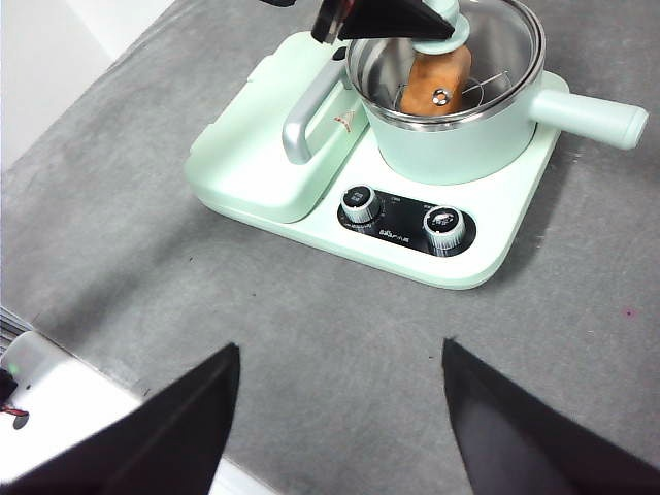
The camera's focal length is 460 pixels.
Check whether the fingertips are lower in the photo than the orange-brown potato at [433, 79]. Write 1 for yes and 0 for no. 1.
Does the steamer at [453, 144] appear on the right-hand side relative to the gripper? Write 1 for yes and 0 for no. 1
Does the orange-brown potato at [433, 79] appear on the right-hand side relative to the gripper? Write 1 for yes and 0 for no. 1
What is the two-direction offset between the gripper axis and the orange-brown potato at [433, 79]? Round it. You'd move 8 cm right and 6 cm up.
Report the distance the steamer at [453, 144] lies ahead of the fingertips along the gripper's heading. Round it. That'd be 29 cm.
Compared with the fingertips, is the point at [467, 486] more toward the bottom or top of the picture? The point at [467, 486] is nearer the bottom of the picture than the fingertips.
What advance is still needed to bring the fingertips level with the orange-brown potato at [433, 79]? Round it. Roughly 32 cm ahead of the tips.
